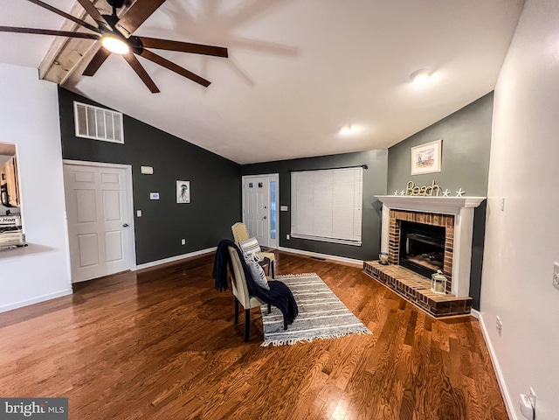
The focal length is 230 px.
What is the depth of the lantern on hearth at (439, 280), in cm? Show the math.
Edge pixels: (440, 269), (438, 293)
Physical size: about 30.9 cm
Size in pixels = sqrt((440 - 438)^2 + (293 - 269)^2) = 24 px
Distance from the camera = focal length * physical size / size in pixels = 230 * 30.9 / 24 = 296.1 cm
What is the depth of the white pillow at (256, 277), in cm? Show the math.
Edge pixels: (252, 260), (265, 289)
Physical size: about 31.9 cm
Size in pixels = sqrt((265 - 252)^2 + (289 - 260)^2) = 32 px
Distance from the camera = focal length * physical size / size in pixels = 230 * 31.9 / 32 = 229.3 cm
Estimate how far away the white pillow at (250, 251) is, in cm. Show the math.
Edge pixels: (248, 238), (258, 262)
Physical size: about 28.0 cm
Size in pixels = sqrt((258 - 248)^2 + (262 - 238)^2) = 26 px
Distance from the camera = focal length * physical size / size in pixels = 230 * 28.0 / 26 = 247.7 cm
